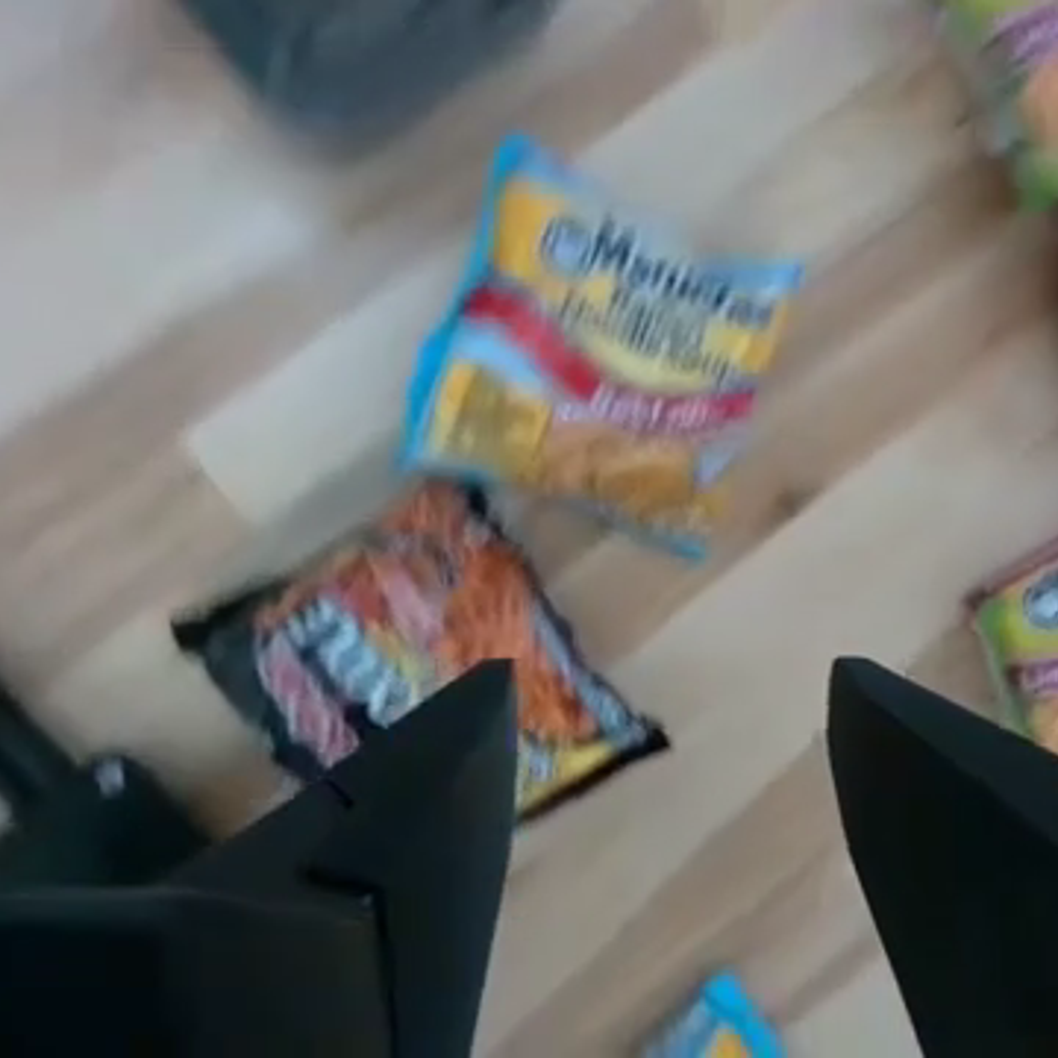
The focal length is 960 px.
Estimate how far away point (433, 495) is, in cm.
35.0
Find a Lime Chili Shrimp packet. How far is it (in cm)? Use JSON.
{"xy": [606, 339], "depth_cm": 33.7}
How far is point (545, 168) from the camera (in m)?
0.327
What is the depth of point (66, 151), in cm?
32.9
